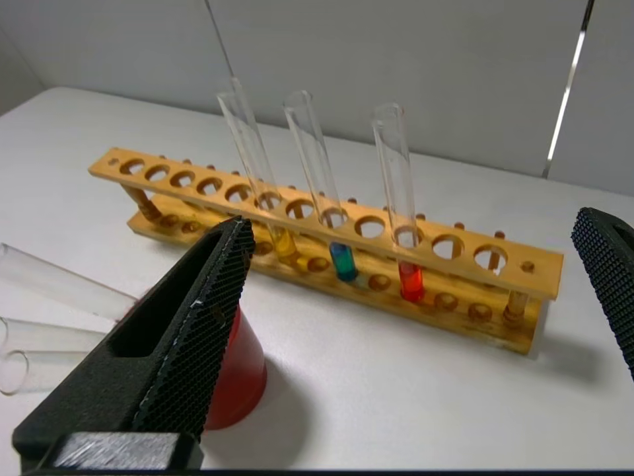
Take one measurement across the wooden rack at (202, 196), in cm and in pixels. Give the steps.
True size ~ 41.6 cm
Edge pixels: (93, 164), (541, 302)
Size in pixels = sqrt((541 - 93)**2 + (302 - 164)**2) = 469 px
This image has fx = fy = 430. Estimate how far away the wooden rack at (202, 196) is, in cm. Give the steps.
Depth = focal length * true size / size in pixels = 430 * 41.6 / 469 = 38.1 cm
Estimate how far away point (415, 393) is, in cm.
32.1
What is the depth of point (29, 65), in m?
0.697
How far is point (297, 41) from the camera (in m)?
0.470
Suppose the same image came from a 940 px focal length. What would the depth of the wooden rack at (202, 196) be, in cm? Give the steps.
Depth = focal length * true size / size in pixels = 940 * 41.6 / 469 = 83.4 cm
